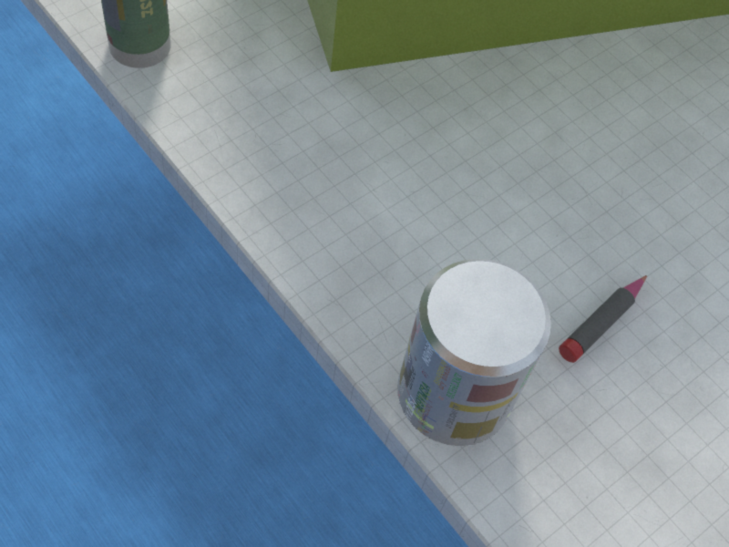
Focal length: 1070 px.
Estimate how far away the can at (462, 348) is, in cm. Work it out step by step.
Actual span ≈ 7.2 cm
Edges: (413, 322), (526, 382)
Apparent span = sqrt((526 - 413)^2 + (382 - 322)^2) = 128 px
Depth = focal length * actual span / apparent span = 1070 * 7.2 / 128 = 60.2 cm
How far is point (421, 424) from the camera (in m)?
0.654
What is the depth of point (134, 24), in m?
0.756
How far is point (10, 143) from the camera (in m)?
1.499
